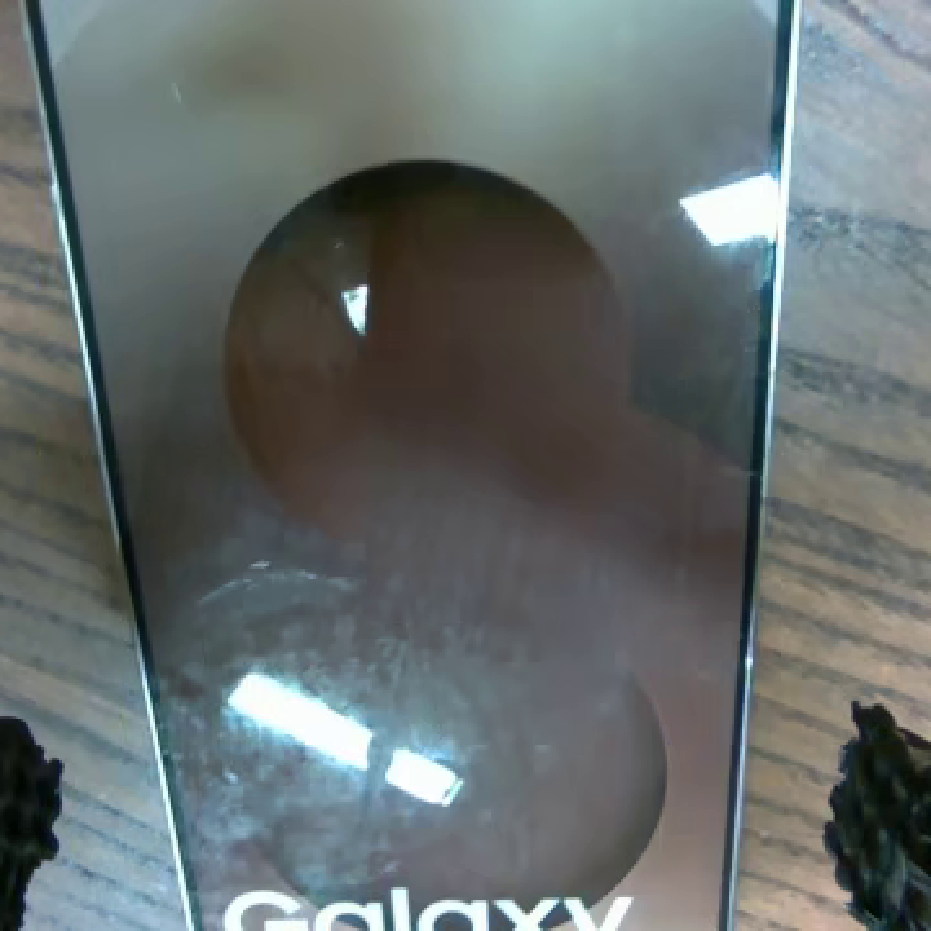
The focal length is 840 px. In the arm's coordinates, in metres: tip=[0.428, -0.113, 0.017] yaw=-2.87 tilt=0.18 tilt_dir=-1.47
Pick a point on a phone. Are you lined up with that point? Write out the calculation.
Phone: pixel (417, 205)
Where the gripper would land: (441, 694)
Gap right in the picture ≈ -0.003 m
Gap up in the picture ≈ 0.061 m
Picture right, in the arm's axes = (cos(yaw), sin(yaw)) = (cos(-2.87), sin(-2.87)) = (-0.963, -0.268)
Picture up, in the arm's axes = (-sin(yaw), cos(yaw)) = (0.268, -0.963)
Move = gap right × picture right + gap up × picture up = -0.003 × (-0.963, -0.268) + 0.061 × (0.268, -0.963) = (0.019, -0.058) m
Target = tip + move = (0.428, -0.113) + (0.019, -0.058) = (0.447, -0.171) m
Length of the move = √(0.019² + (-0.058)²) = 0.061 m
Lined up (within 0.02 m)? 0.061 ≥ 0.02, so no
